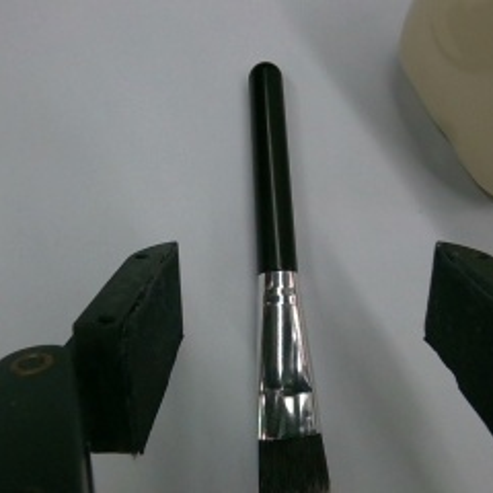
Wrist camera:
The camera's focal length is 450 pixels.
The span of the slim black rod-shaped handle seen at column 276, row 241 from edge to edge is 1.1 cm.
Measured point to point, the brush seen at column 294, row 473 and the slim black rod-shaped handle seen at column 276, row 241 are 6.4 cm apart.
